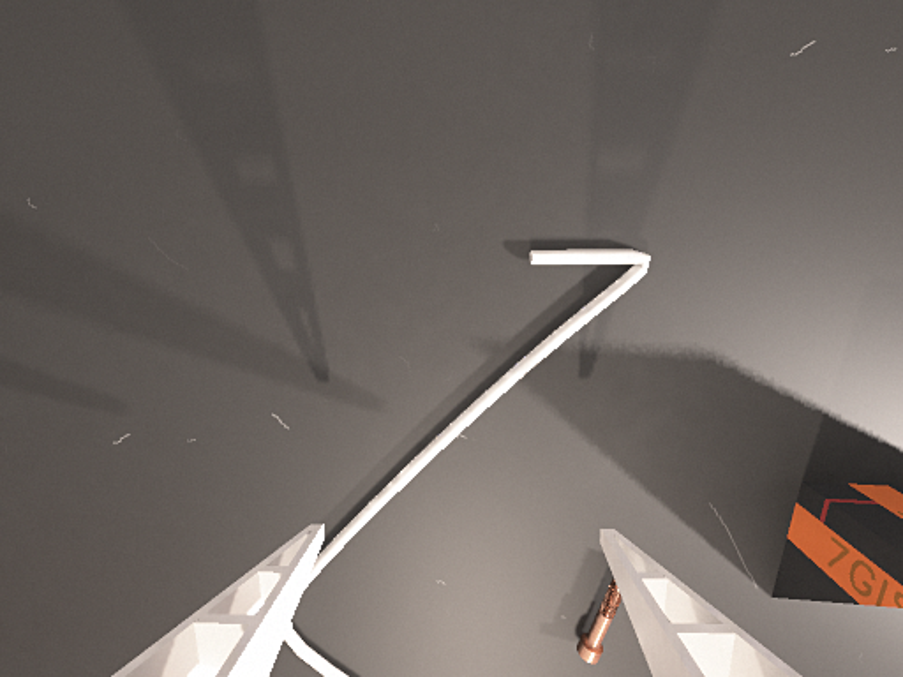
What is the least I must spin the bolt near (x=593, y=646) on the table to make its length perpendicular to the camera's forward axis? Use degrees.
73 degrees.
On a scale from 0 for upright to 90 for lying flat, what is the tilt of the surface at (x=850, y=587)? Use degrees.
0 degrees.
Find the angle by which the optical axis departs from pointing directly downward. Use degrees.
13 degrees.
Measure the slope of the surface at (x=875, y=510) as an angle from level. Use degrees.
90 degrees.
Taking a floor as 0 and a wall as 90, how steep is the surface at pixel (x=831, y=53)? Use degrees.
0 degrees.
